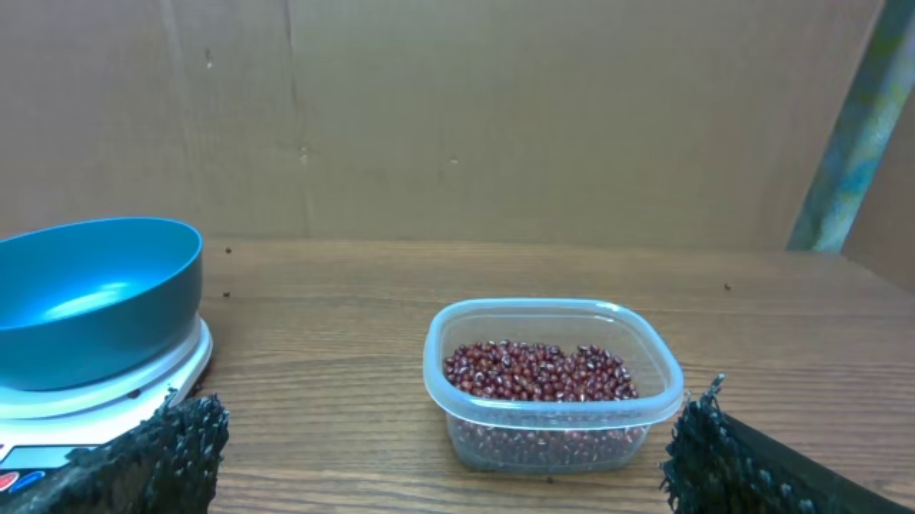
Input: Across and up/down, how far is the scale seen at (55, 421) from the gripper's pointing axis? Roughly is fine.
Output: Left 10 inches, down 6 inches
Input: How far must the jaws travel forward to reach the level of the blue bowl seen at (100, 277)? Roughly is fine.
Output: Roughly 11 inches
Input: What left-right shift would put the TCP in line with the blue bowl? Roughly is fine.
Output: Left 12 inches
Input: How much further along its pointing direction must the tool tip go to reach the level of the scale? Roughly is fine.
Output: Roughly 6 inches
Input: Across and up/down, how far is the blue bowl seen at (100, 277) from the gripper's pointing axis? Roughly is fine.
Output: Left 12 inches, down 4 inches
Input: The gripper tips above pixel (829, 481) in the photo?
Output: Yes
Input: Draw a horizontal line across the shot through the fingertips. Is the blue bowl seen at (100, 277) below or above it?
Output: Above
